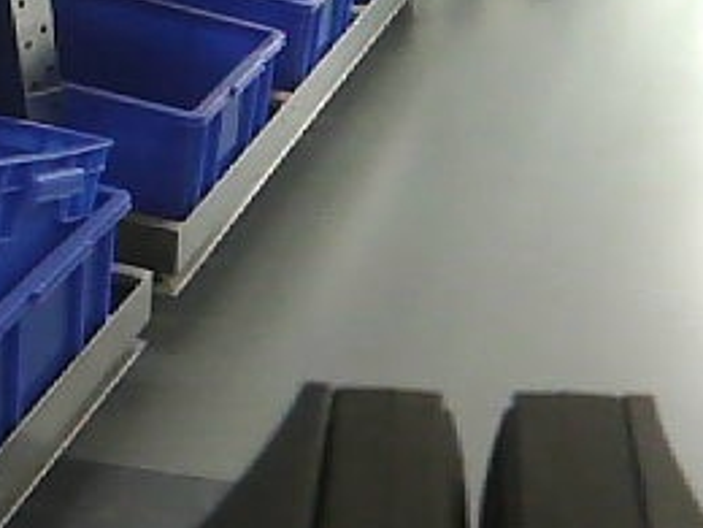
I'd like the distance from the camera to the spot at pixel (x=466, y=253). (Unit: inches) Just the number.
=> 83.2
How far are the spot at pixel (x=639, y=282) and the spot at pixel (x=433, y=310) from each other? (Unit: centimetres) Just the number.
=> 31.7
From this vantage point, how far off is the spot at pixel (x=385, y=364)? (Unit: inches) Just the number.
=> 72.6
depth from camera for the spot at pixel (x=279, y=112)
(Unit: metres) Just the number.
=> 2.043
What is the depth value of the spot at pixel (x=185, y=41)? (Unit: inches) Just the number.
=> 79.3
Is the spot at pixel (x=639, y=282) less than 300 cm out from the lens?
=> Yes.
